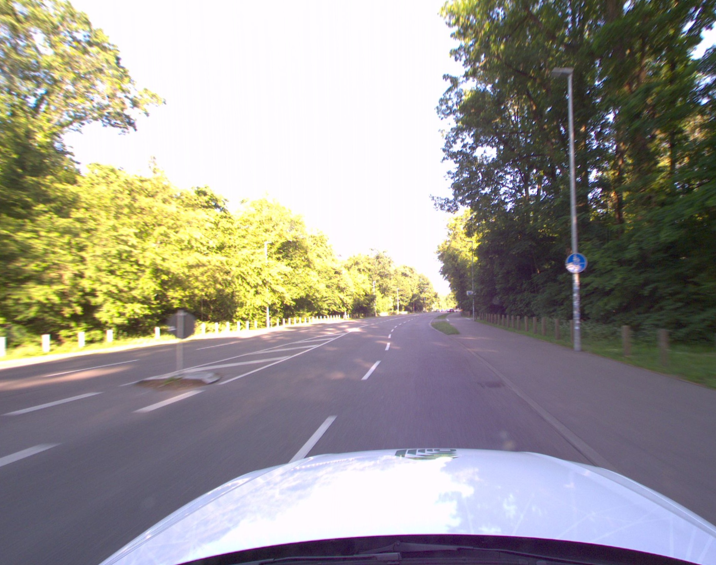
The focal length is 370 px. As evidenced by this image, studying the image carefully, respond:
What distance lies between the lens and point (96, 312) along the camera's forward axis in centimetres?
2237

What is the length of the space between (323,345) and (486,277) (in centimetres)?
2279

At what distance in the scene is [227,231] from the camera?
41.3 metres

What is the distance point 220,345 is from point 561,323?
16.1 m

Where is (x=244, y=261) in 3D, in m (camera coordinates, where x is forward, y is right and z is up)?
(37.35, -10.10, 1.83)

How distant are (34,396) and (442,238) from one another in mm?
68218

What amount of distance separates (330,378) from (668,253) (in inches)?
486

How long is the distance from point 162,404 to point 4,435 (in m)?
1.78

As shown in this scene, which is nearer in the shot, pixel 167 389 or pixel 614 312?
pixel 167 389

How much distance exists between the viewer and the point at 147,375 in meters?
9.95

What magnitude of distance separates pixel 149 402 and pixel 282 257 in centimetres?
3930

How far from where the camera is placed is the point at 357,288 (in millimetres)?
74472

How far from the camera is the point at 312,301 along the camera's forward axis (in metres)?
56.8

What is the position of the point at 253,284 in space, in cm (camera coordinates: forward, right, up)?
(3669, -922, -24)

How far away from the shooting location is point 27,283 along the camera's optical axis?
21.6 metres

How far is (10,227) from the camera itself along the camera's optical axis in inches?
799

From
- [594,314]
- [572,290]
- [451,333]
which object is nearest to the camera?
[594,314]

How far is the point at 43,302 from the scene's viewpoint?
64.5 feet

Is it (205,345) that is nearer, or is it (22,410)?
(22,410)

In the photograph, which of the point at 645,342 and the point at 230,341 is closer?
the point at 645,342

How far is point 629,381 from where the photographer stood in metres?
6.03

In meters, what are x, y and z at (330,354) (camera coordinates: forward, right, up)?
(13.26, -0.84, -2.49)

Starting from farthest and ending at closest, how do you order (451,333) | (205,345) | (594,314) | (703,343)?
(451,333), (205,345), (594,314), (703,343)
